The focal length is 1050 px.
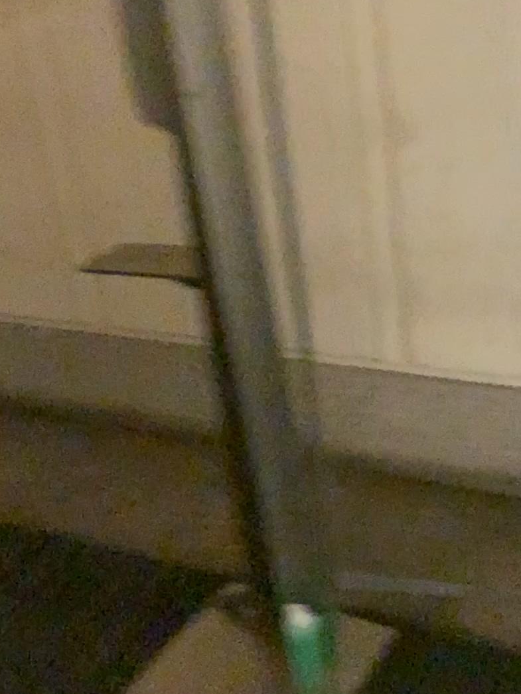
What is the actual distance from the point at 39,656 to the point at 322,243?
3.49 feet

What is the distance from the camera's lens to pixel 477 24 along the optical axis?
6.60ft

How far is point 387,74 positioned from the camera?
2.16m

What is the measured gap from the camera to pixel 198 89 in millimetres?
1529

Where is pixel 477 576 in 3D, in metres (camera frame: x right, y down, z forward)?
(0.45, 0.47, 2.18)

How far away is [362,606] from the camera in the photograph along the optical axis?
2057mm

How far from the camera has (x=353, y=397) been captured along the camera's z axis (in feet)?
8.51

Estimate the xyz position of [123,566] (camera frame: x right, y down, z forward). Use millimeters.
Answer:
(-302, 486, 2400)

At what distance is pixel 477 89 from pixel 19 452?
1.62 metres

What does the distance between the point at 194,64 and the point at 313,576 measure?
884 mm

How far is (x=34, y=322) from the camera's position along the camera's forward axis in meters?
3.12

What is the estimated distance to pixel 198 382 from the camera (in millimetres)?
2866

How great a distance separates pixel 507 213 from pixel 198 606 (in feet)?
3.40

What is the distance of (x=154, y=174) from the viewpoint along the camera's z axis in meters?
2.62

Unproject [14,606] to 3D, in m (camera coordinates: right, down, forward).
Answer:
(-0.52, 0.55, 2.32)

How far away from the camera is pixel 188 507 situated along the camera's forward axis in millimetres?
2589
